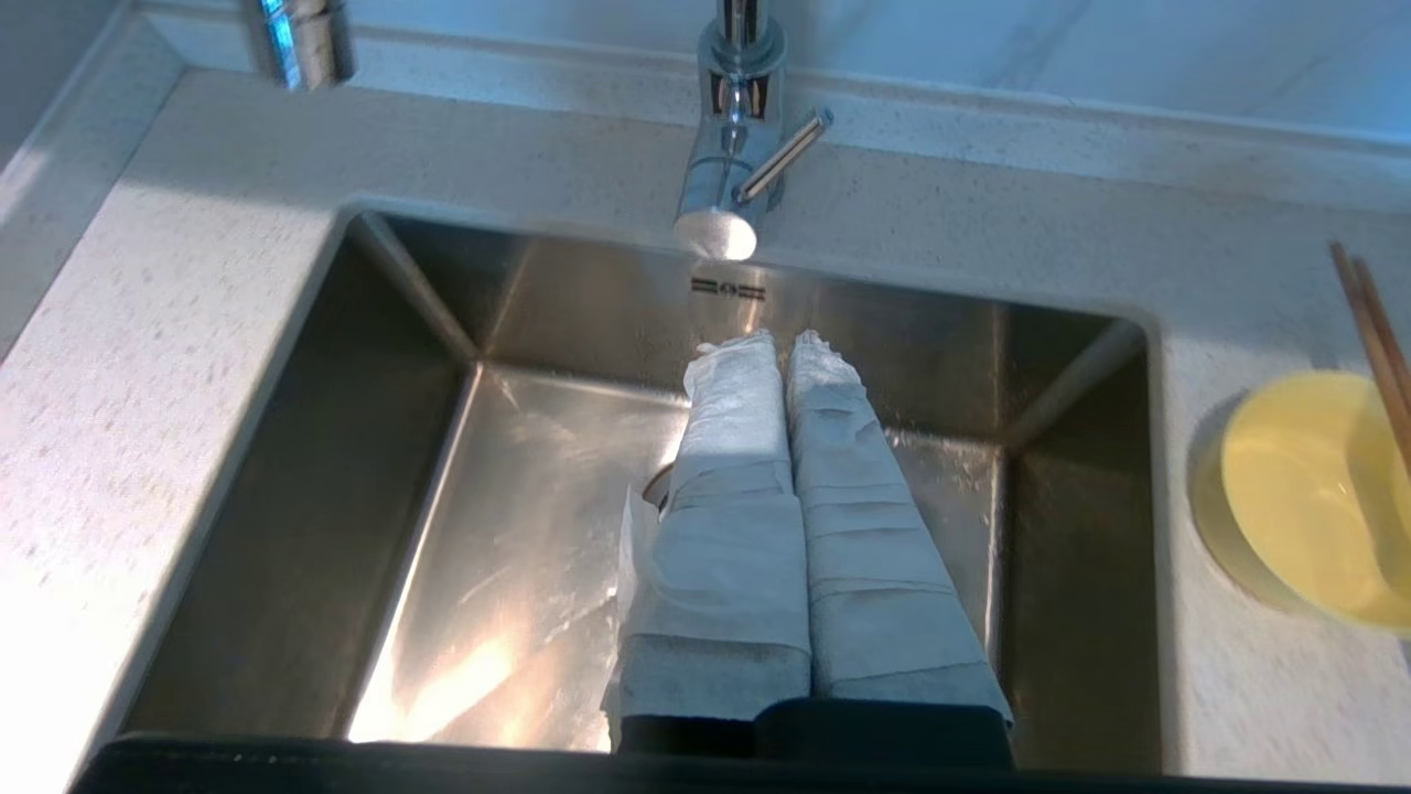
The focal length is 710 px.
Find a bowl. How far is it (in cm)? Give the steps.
Location: (1312, 495)
Edges: (1299, 373), (1299, 611)
Span in pixels = 611 - 373 = 238 px
True span ≈ 11.6 cm
Distance from the camera = focal length * true span / span in pixels = 710 * 11.6 / 238 = 34.6 cm
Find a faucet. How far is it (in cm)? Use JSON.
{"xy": [732, 165], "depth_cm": 35.7}
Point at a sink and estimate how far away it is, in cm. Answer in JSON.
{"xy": [529, 551], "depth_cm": 58.7}
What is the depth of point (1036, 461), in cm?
53.7
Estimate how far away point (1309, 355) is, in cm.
38.5
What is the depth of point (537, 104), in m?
0.47
